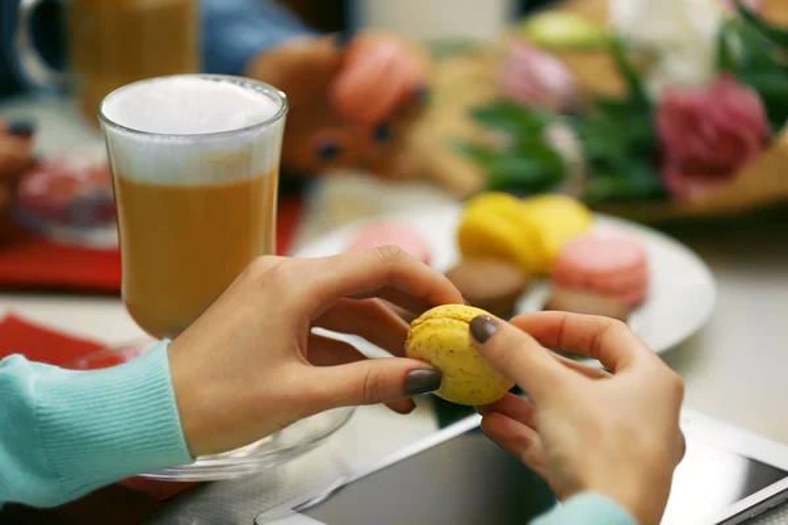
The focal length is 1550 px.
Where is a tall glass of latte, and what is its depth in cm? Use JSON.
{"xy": [191, 188], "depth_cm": 65.2}
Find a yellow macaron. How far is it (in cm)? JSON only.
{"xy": [456, 356], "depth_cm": 58.0}
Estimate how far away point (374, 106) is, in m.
0.965
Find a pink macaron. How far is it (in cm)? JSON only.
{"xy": [604, 268], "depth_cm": 79.5}
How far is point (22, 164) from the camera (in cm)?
89.5
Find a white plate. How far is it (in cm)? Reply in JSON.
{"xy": [650, 319], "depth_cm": 78.4}
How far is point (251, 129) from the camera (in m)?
0.645
